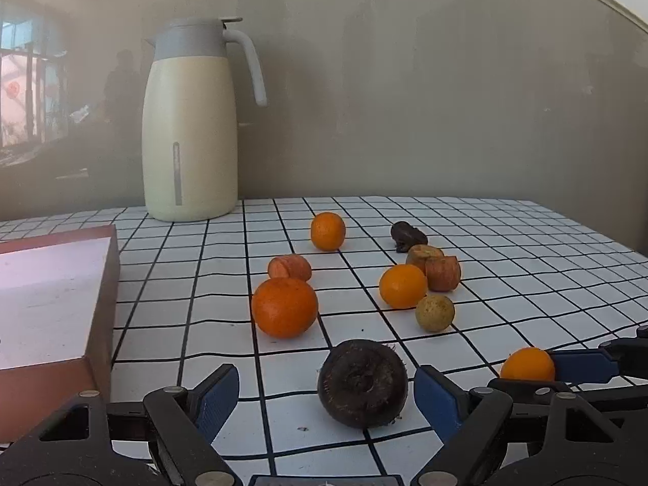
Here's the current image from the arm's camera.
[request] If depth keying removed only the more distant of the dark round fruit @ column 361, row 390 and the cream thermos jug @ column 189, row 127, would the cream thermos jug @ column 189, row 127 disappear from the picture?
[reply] yes
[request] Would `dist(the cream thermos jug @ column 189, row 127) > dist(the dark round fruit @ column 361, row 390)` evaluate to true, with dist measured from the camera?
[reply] yes
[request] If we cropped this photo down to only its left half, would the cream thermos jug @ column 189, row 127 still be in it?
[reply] yes
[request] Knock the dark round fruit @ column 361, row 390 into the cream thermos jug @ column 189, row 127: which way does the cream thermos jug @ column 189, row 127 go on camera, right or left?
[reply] left
